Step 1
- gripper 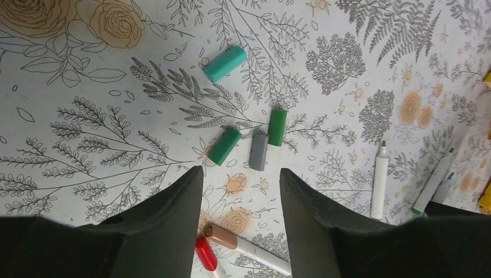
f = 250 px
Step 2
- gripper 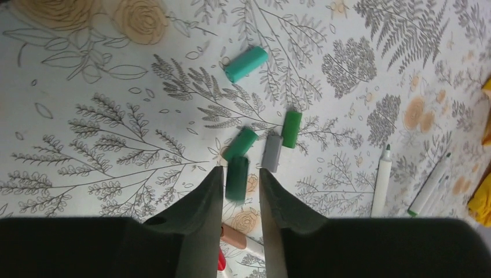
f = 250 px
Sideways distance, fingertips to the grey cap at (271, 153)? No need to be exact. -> 2 cm to the right
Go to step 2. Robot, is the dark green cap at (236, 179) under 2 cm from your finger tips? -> nope
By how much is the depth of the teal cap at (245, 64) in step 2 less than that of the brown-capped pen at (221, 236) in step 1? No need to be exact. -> 4 cm
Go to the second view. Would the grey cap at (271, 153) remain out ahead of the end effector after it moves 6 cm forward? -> nope
